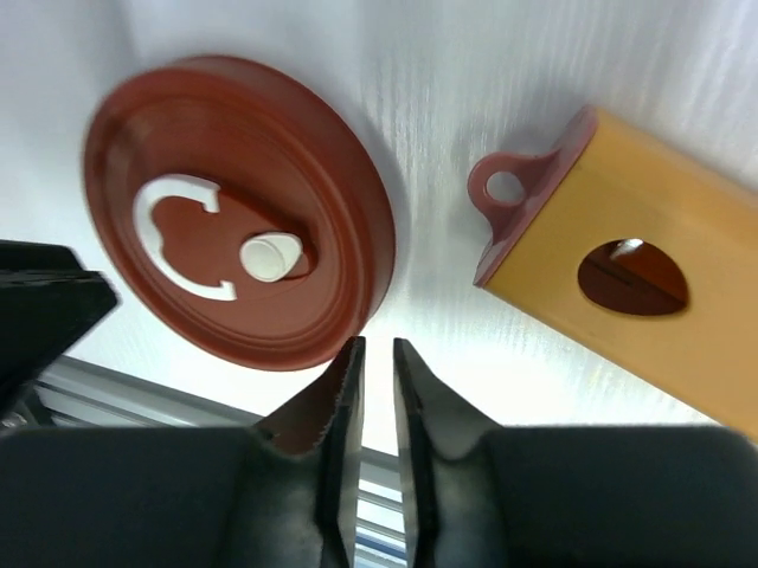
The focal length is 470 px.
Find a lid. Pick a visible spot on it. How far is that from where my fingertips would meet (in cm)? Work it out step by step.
Where the fingertips would meet: at (378, 349), depth ≈ 14.9 cm
Lid: at (238, 200), depth ≈ 14.7 cm
Forward = object depth - fingertip depth = 14.7 - 14.9 = -0.2 cm
Right of the fingertips ≈ -4.4 cm
Down from the fingertips ≈ -4.7 cm
Straight-line distance = √(forward² + right² + down²) = √((-0.2)² + (-4.4)² + (-4.7)²) = 6.4 cm
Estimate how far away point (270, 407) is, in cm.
23.6
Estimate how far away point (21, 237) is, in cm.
22.6
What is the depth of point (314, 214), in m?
0.142
